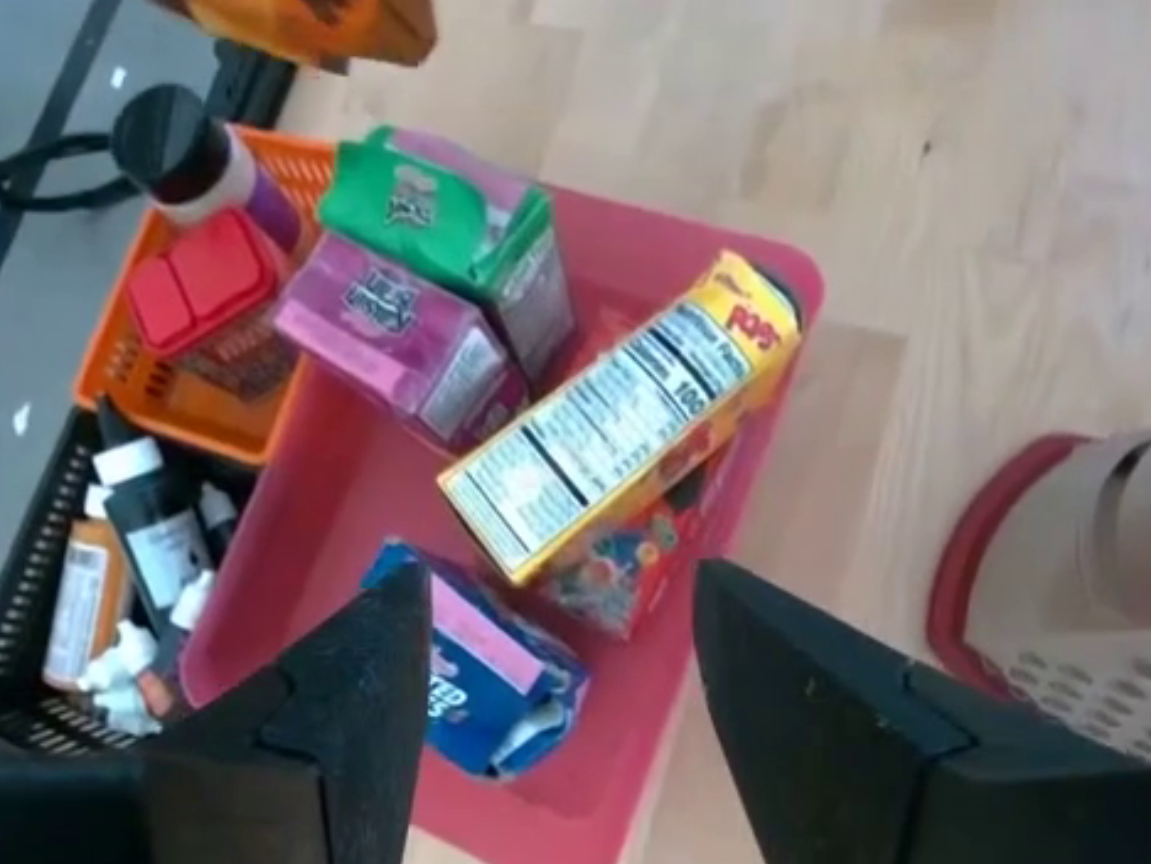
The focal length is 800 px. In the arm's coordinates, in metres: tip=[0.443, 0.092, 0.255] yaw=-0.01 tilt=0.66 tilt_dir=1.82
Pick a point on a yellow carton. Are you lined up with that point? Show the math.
Yellow carton: at (620, 446)
Spot straight below the gripper: (621, 656)
Error right in the picture ≈ 0.006 m
Error up in the picture ≈ 0.057 m
Picture right, in the arm's axes = (cos(yaw), sin(yaw)) = (cos(-0.01), sin(-0.01)) = (1.000, -0.010)
Picture up, in the arm's axes = (-sin(yaw), cos(yaw)) = (0.010, 1.000)
Move = error right × picture right + error up × picture up = 0.006 × (1.000, -0.010) + 0.057 × (0.010, 1.000) = (0.007, 0.057) m
New position = tip + move = (0.443, 0.092) + (0.007, 0.057) = (0.450, 0.149) m
Length of the move = √(0.007² + 0.057²) = 0.057 m
Lined up (within 0.02 m)? 0.057 ≥ 0.02, so no
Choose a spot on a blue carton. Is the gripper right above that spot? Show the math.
Blue carton: at (475, 675)
Spot straight below the gripper: (621, 656)
Error right in the picture ≈ -0.040 m
Error up in the picture ≈ -0.009 m
Picture right, in the arm's axes = (cos(yaw), sin(yaw)) = (cos(-0.01), sin(-0.01)) = (1.000, -0.010)
Picture up, in the arm's axes = (-sin(yaw), cos(yaw)) = (0.010, 1.000)
Move = error right × picture right + error up × picture up = -0.040 × (1.000, -0.010) + (-0.009) × (0.010, 1.000) = (-0.040, -0.009) m
New position = tip + move = (0.443, 0.092) + (-0.040, -0.009) = (0.403, 0.083) m
Length of the move = √((-0.040)² + (-0.009)²) = 0.041 m
Lined up (within 0.02 m)? 0.041 ≥ 0.02, so no
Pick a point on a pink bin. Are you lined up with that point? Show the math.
Pink bin: at (736, 491)
Spot straight below the gripper: (621, 656)
Error right in the picture ≈ 0.046 m
Error up in the picture ≈ 0.055 m
Picture right, in the arm's axes = (cos(yaw), sin(yaw)) = (cos(-0.01), sin(-0.01)) = (1.000, -0.010)
Picture up, in the arm's axes = (-sin(yaw), cos(yaw)) = (0.010, 1.000)
Move = error right × picture right + error up × picture up = 0.046 × (1.000, -0.010) + 0.055 × (0.010, 1.000) = (0.047, 0.055) m
New position = tip + move = (0.443, 0.092) + (0.047, 0.055) = (0.490, 0.147) m
Length of the move = √(0.047² + 0.055²) = 0.072 m
Lined up (within 0.02 m)? 0.072 ≥ 0.02, so no
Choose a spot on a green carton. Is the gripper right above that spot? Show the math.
Green carton: at (426, 208)
Spot straight below the gripper: (621, 656)
Error right in the picture ≈ -0.055 m
Error up in the picture ≈ 0.146 m
Picture right, in the arm's axes = (cos(yaw), sin(yaw)) = (cos(-0.01), sin(-0.01)) = (1.000, -0.010)
Picture up, in the arm's axes = (-sin(yaw), cos(yaw)) = (0.010, 1.000)
Move = error right × picture right + error up × picture up = -0.055 × (1.000, -0.010) + 0.146 × (0.010, 1.000) = (-0.054, 0.147) m
New position = tip + move = (0.443, 0.092) + (-0.054, 0.147) = (0.389, 0.239) m
Length of the move = √((-0.054)² + 0.147²) = 0.157 m
Lined up (within 0.02 m)? 0.157 ≥ 0.02, so no
